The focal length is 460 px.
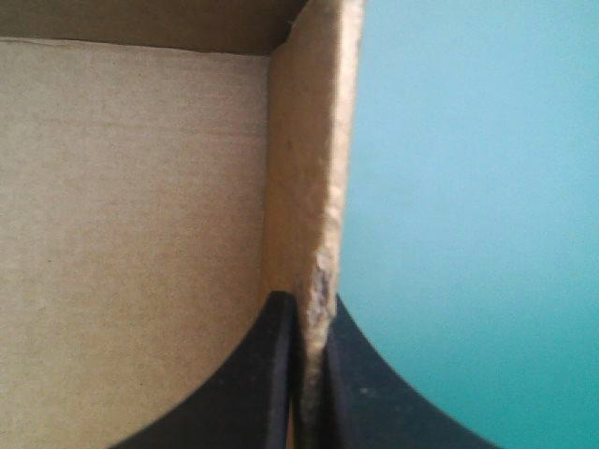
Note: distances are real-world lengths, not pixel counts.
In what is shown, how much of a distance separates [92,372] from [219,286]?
61mm

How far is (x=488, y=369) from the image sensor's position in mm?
231

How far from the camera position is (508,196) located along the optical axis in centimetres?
22.7

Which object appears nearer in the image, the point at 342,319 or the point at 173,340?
the point at 342,319

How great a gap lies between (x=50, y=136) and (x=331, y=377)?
14.7cm

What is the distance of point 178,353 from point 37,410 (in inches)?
2.34

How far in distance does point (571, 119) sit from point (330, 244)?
0.627 ft

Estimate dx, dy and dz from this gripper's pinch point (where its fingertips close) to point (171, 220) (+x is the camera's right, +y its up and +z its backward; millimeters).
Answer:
(-52, 25, -64)

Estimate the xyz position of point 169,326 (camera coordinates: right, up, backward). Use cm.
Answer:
(-5.4, -5.2, -19.3)

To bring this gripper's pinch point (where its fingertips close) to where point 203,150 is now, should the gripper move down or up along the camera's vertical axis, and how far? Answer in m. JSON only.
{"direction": "up", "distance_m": 0.053}

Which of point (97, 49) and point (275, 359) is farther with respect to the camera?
point (97, 49)

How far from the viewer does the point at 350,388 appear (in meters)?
0.076

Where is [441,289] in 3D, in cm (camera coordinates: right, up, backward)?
(7.0, -4.2, -22.7)

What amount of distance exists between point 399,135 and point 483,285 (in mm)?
86

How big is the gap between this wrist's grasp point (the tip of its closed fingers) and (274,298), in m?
0.016

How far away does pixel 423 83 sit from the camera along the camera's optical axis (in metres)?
0.217

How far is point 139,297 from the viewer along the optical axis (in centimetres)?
18.9

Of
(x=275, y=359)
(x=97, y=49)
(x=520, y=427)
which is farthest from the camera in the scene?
(x=520, y=427)

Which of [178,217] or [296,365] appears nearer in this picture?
[296,365]

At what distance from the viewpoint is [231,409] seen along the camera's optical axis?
0.225 ft

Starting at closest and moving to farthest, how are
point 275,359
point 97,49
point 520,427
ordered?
point 275,359, point 97,49, point 520,427

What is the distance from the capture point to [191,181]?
0.185 metres

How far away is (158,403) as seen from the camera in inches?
7.79

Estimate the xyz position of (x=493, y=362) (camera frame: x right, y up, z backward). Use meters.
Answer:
(0.097, -0.079, -0.231)

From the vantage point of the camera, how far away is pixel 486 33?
220 millimetres

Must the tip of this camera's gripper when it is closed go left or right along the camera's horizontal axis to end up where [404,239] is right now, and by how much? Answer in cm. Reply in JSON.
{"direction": "right", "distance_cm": 5.0}

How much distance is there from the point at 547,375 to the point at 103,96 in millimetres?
244
